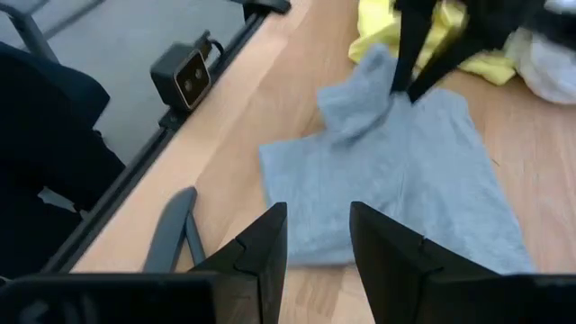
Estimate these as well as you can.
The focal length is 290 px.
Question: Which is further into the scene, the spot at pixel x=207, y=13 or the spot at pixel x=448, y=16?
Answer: spot at pixel x=207, y=13

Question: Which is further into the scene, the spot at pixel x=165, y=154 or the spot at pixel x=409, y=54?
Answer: spot at pixel x=165, y=154

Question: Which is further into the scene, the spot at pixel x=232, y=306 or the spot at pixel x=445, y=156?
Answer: spot at pixel x=445, y=156

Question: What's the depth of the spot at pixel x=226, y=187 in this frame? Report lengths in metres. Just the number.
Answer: 0.25

